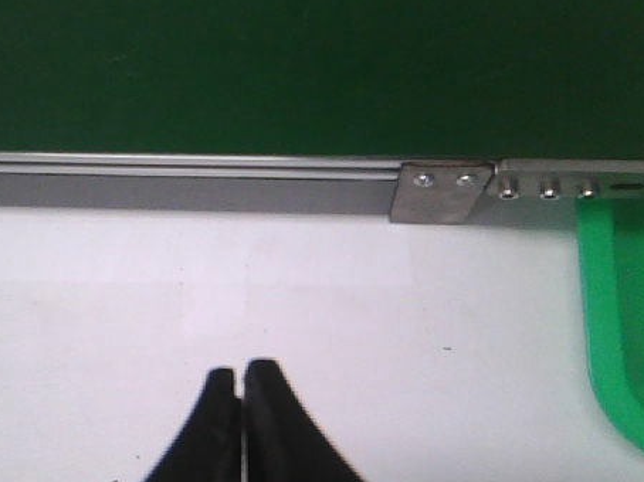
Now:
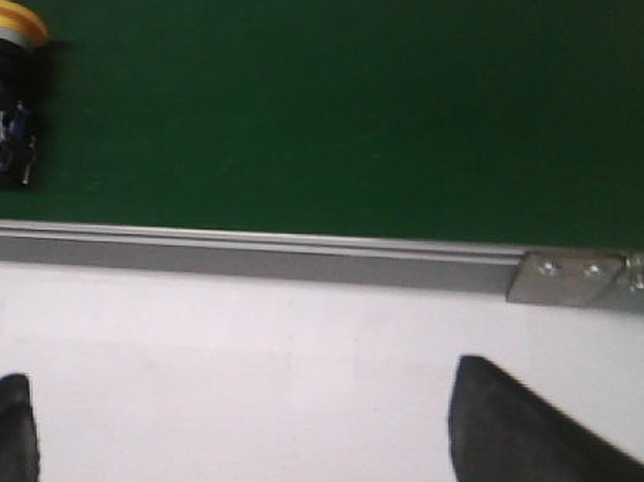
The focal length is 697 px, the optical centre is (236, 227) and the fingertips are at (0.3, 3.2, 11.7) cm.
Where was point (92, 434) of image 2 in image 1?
out of view
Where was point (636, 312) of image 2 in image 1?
[510, 227]
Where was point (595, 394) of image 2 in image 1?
[471, 306]
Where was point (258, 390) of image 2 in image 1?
[150, 320]
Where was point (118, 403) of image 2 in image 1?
[3, 343]
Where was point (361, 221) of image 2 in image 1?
[243, 139]
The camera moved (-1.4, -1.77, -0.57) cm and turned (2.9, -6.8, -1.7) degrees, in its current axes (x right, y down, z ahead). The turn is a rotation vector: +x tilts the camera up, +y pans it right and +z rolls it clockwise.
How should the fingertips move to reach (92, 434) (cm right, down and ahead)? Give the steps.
Same point in image 1: out of view, so can't triangulate
Estimated depth ≈ 34.5 cm
Right of the camera = (x - centre x) · depth / focal length = (92 - 236) · 34.5 / 697 = -7.1 cm
Down from the camera = (y - centre y) · depth / focal length = (434 - 227) · 34.5 / 697 = 10.2 cm
Offset = (right, down, depth) - fingertips = (-7.1, 10.2, 34.5) - (0.3, 3.2, 11.7) = (-7.4, 7.0, 22.8) cm
Between the fingers? no
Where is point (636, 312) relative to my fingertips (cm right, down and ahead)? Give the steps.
Same point in image 1: (510, 227)
Lens distortion: small
With the camera's turn undone = (510, 227) rotated by (-2.9, 6.8, 1.7) degrees = (611, 273)
Disparity in y = 273 - 312 = -39 px
Pixels from centre = 273 - 227 = 46 px
Depth = (focal length · move down - pixels from centre · move ahead) / disparity = (697 · (-1.77) - 46 · (-0.57)) / (-39) = (-1233.69 - (-26.22)) / (-39) = -1207.47 / (-39) = 31.0 cm
Right of the camera ≈ 17.6 cm
Down from the camera ≈ 3.7 cm
Offset = (right, down, depth) - fingertips = (17.6, 3.7, 31.0) - (0.3, 3.2, 11.7) = (17.3, 0.5, 19.3) cm
Between the fingers? no
